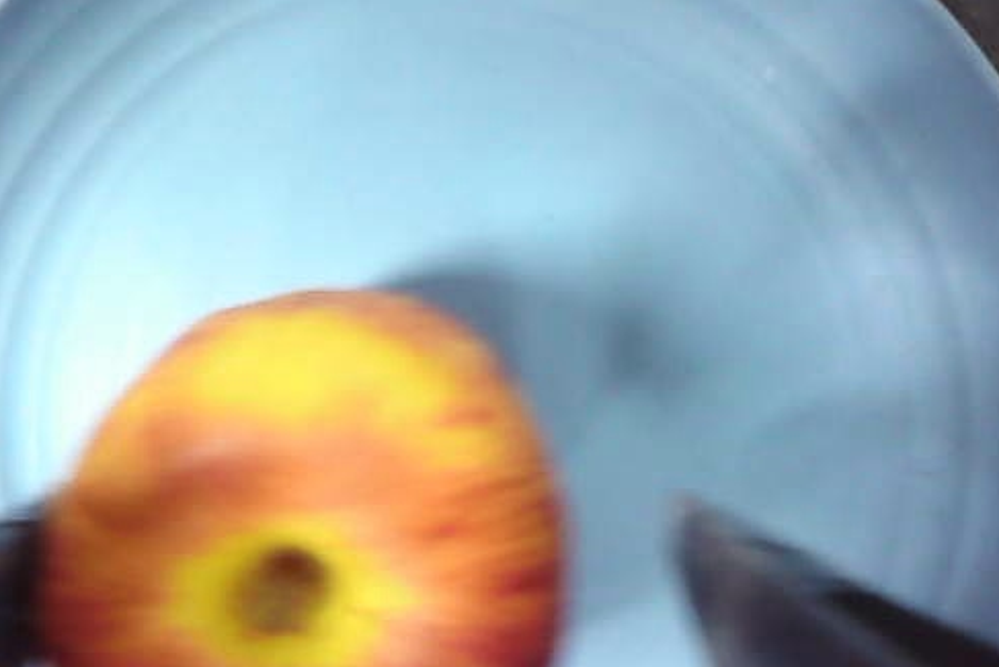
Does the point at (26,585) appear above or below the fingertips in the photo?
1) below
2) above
1
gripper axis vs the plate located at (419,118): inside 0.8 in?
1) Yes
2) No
2
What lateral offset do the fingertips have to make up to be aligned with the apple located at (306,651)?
0.3 in to the left
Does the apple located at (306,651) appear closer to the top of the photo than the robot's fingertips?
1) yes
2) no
2
